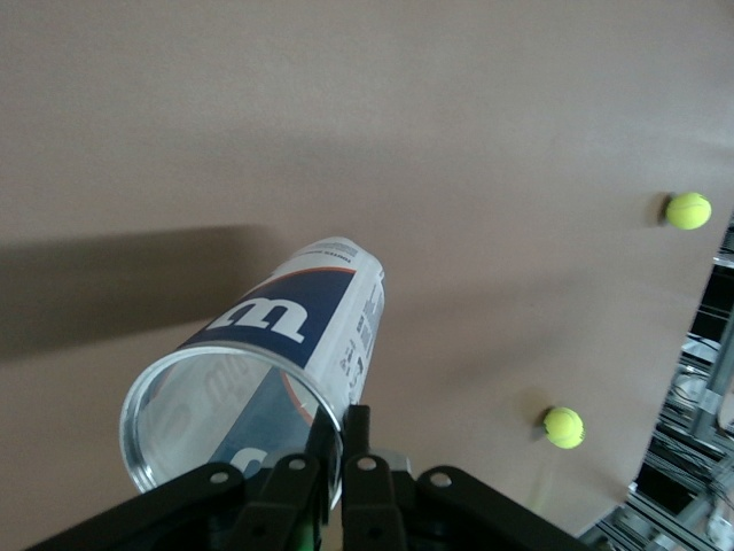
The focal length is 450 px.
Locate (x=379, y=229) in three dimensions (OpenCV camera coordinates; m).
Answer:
(0.008, -0.052, 0.448)

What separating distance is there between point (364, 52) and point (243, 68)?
0.110 metres

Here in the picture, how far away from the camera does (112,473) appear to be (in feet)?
1.190

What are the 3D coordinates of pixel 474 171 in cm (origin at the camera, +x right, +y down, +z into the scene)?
(11.7, -12.3, 50.1)

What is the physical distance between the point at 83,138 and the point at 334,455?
0.270m

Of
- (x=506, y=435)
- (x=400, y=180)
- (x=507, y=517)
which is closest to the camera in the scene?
(x=507, y=517)

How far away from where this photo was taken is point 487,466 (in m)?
0.731

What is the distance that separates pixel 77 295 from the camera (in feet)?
1.015

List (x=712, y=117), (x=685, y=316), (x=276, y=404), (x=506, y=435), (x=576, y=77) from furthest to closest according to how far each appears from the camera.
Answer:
(x=685, y=316)
(x=712, y=117)
(x=506, y=435)
(x=576, y=77)
(x=276, y=404)

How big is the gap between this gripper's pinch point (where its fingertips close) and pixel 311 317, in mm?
50

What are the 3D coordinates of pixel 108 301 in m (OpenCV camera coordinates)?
(-0.191, 0.015, 0.322)

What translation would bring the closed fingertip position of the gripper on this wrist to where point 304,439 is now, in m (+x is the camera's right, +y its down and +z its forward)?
(-0.019, 0.007, 0.030)

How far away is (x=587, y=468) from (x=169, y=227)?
3.461 feet

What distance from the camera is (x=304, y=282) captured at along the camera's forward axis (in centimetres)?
19.3

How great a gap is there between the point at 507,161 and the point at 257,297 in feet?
1.427

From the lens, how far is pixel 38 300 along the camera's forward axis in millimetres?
297

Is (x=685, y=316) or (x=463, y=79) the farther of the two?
(x=685, y=316)

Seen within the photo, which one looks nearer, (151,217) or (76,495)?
(151,217)

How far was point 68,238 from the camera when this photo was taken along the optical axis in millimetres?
296

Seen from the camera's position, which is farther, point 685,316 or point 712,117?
point 685,316

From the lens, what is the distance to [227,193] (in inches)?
13.73

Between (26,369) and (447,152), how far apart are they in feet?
1.346

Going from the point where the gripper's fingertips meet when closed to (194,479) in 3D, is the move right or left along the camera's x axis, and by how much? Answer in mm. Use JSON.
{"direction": "left", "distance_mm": 34}

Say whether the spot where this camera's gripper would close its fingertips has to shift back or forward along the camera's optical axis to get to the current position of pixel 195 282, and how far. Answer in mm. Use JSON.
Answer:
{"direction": "forward", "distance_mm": 191}

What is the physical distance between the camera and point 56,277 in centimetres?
29.9

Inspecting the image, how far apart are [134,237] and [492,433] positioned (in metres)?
0.597

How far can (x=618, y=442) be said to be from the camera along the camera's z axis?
1083mm
